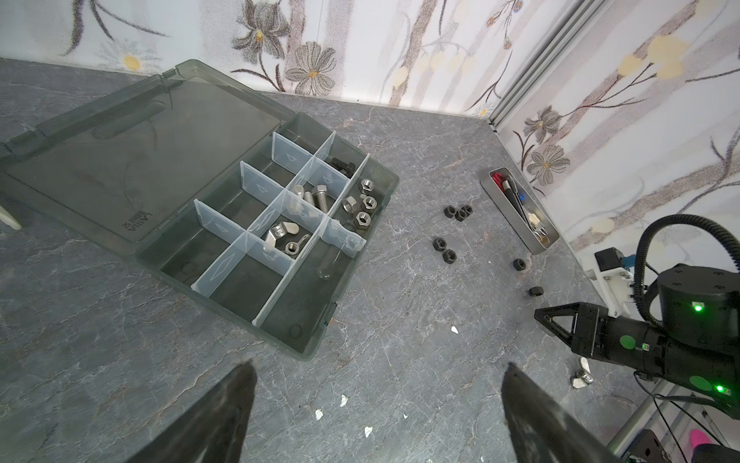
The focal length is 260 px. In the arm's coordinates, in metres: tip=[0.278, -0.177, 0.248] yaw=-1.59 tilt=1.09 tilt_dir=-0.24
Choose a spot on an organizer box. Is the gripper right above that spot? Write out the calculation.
Organizer box: pixel (316, 344)
Going straight down, the gripper lands at: (289, 400)
Offset right in the picture ≈ 0.014 m
Offset up in the picture ≈ 0.045 m
Picture right, in the arm's axes = (cos(yaw), sin(yaw)) = (cos(-1.59), sin(-1.59)) = (-0.019, -1.000)
Picture up, in the arm's axes = (-sin(yaw), cos(yaw)) = (1.000, -0.019)
Move = offset right × picture right + offset up × picture up = 0.014 × (-0.019, -1.000) + 0.045 × (1.000, -0.019) = (0.045, -0.015) m
Goal = tip + move = (0.278, -0.177) + (0.045, -0.015) = (0.323, -0.192) m
Distance to move = √(0.045² + (-0.015)²) = 0.047 m
Lined up (within 0.02 m)? 0.047 ≥ 0.02, so no
